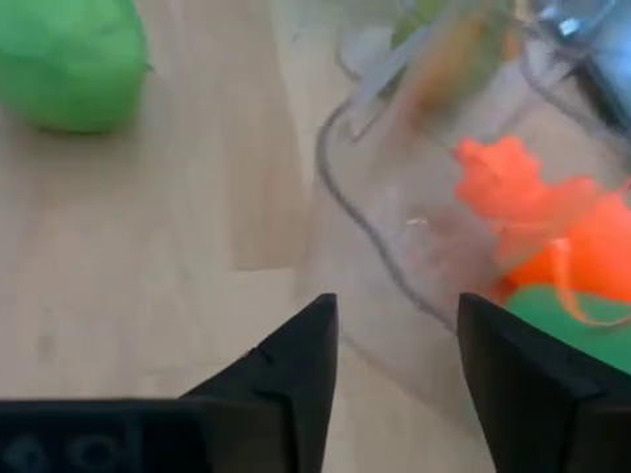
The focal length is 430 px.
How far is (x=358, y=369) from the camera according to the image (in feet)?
0.708

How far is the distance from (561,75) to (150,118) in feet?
1.249

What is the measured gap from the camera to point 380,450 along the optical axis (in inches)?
7.83

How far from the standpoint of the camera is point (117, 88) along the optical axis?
0.709 feet

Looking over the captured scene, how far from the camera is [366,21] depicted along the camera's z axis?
1.190 feet

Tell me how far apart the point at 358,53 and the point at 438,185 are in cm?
13.3

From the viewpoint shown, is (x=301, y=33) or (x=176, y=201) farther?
(x=301, y=33)

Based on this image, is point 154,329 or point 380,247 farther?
point 380,247

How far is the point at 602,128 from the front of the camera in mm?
372

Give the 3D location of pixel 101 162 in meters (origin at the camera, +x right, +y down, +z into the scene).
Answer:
(-0.116, -0.041, 0.242)

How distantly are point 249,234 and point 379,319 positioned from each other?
0.087 m

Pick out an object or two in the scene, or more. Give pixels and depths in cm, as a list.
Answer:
- carrot [590, 250]: 19.7 cm
- apple [58, 59]: 19.6 cm

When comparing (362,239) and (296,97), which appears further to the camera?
(296,97)

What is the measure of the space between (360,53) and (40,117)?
0.230 m

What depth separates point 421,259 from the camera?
0.257m

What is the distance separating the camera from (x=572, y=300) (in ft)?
0.548

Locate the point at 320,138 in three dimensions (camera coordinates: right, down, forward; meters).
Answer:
(0.004, -0.066, 0.287)

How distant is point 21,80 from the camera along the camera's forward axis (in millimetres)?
197
